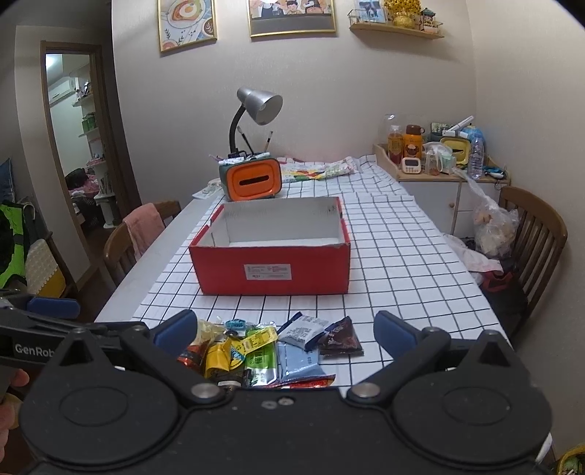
**Question:** Let me know the depth of the spot at pixel 368,360. [cm] Number only.
**Answer:** 35.0

**Question:** What distance is the plastic bag located at 494,227 from the camera at in cm? Number only.
**Answer:** 83.0

**Question:** What's the depth to the spot at pixel 398,256 in cm? Number only.
**Answer:** 55.5

**Question:** Need the camera-distance difference: the spot at pixel 85,186 minus the spot at pixel 206,106. [cm] Number only.
**Answer:** 175.7

